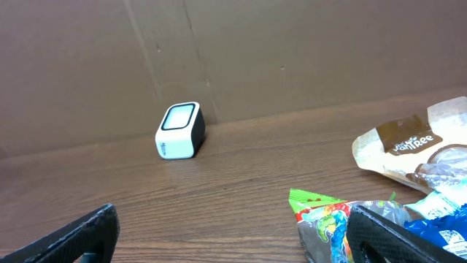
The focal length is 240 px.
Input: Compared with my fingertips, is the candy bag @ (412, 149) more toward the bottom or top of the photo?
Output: top
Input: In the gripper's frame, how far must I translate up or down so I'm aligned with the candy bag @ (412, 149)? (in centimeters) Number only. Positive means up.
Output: -8.5
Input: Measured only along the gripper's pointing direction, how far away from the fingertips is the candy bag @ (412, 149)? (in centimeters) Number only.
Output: 21.0
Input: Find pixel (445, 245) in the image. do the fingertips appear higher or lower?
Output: higher
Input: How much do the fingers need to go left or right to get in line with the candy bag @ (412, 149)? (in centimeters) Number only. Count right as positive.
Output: 24.6
